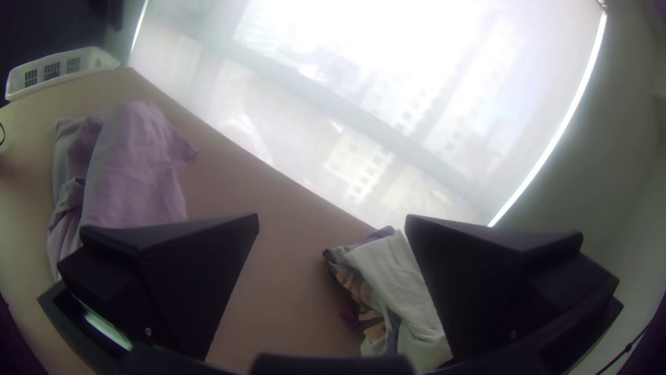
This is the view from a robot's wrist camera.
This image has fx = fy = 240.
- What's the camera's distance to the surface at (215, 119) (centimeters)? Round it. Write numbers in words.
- Eighty-five centimetres.
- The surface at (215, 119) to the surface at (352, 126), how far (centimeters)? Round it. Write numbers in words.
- Fifty-four centimetres.
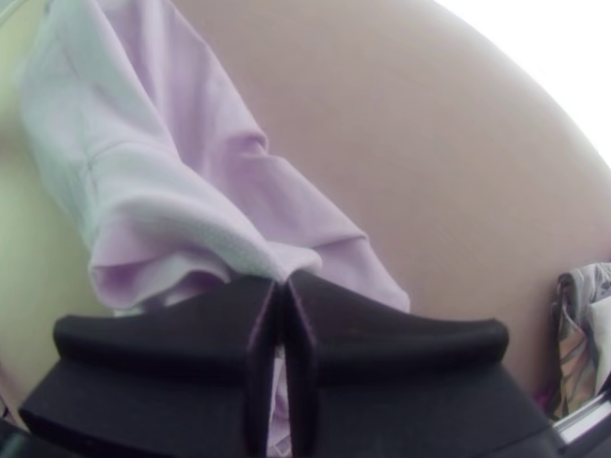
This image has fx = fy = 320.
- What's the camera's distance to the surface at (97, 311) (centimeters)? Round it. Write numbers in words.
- Twenty-five centimetres.
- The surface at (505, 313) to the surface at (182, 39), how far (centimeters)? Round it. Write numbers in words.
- Forty-three centimetres.
